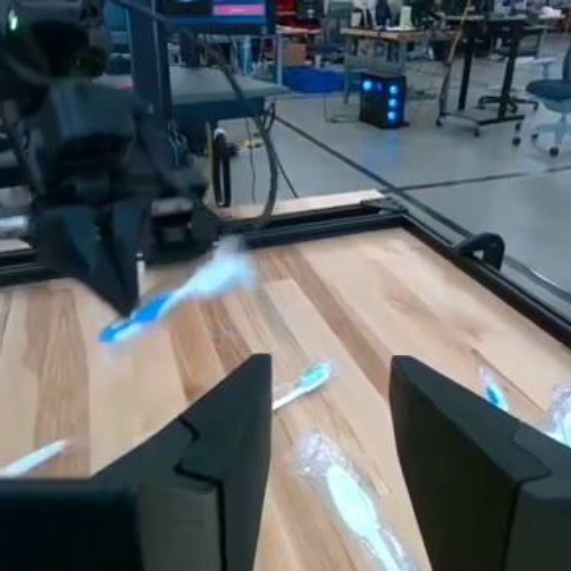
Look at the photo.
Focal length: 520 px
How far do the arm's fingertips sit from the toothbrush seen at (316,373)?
0.410 m

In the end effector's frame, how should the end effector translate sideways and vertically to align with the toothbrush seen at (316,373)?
0.022 m right, 0.205 m down

